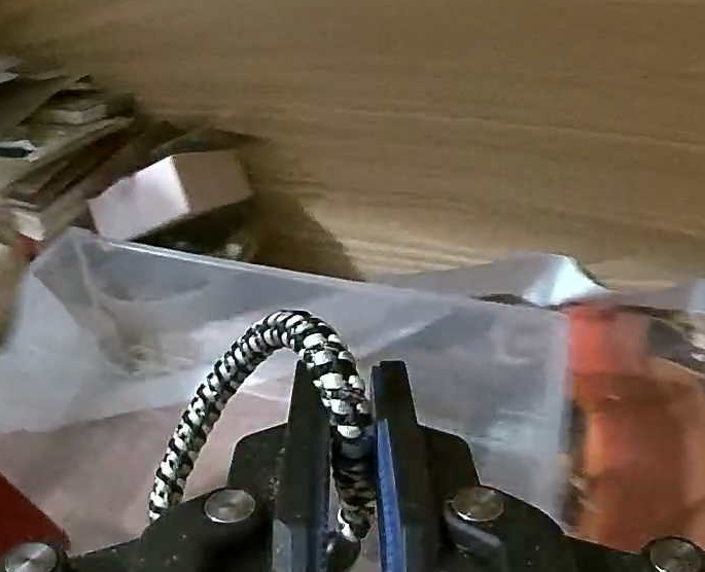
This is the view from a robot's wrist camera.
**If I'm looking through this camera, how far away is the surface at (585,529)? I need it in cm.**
Roughly 25.0 centimetres

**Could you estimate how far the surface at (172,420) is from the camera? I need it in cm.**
Roughly 31.3 centimetres

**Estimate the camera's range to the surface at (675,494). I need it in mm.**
Roughly 256 millimetres

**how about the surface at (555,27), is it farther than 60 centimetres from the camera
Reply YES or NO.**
NO

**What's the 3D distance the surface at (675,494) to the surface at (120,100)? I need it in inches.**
Roughly 15.6 inches

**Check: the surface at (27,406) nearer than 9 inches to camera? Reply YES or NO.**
NO

